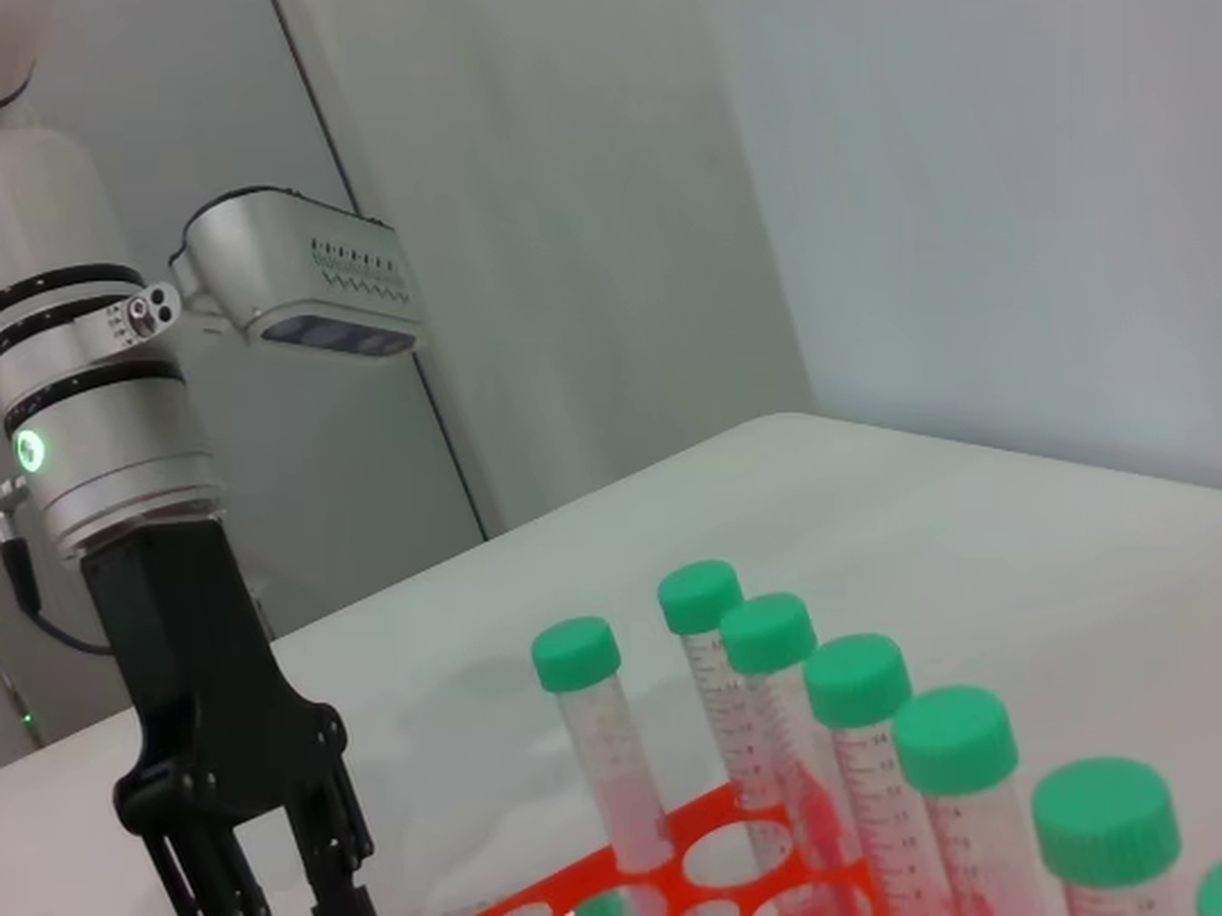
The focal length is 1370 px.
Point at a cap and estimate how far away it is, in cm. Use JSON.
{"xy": [1105, 815], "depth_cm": 20.9}
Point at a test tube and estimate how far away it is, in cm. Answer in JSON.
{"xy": [953, 733], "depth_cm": 24.4}
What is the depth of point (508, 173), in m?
1.473
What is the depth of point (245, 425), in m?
1.894
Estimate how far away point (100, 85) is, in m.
1.738
